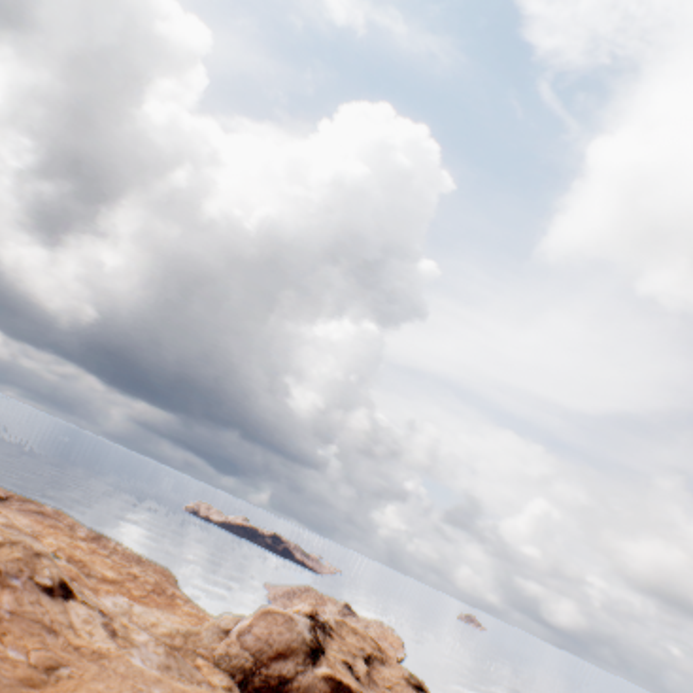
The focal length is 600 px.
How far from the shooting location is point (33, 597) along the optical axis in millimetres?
29111

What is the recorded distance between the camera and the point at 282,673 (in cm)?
4291

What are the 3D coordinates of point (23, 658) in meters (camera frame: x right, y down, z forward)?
(-13.14, 12.38, 25.49)

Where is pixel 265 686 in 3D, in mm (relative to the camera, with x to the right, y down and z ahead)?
(-5545, 22017, 42495)

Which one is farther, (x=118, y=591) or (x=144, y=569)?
(x=144, y=569)

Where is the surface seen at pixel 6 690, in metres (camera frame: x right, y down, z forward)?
(-12.15, 12.01, 22.51)

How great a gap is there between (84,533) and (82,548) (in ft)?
11.0

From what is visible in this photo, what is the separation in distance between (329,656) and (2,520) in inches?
963

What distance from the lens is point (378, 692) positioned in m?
47.7

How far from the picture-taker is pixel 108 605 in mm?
44840

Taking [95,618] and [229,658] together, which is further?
[229,658]

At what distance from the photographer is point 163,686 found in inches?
1149

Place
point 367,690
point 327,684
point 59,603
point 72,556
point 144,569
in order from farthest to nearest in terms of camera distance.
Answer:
point 144,569, point 72,556, point 367,690, point 327,684, point 59,603

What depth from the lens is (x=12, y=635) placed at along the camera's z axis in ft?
85.8

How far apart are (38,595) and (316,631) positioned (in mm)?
22658

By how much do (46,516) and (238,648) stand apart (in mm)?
21647

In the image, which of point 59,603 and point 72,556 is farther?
point 72,556

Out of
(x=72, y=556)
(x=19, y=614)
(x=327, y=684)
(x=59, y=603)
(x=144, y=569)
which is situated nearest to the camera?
(x=19, y=614)

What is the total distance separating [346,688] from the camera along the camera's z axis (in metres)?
41.7

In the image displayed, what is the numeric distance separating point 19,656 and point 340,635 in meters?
39.7

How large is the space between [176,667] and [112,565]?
20.7m

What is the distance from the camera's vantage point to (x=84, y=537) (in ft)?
179

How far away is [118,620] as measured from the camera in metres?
34.6
